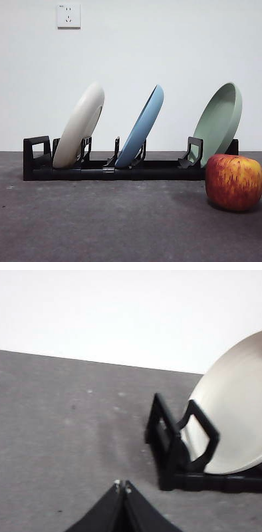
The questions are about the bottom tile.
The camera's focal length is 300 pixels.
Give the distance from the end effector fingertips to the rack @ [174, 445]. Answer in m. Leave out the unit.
0.224
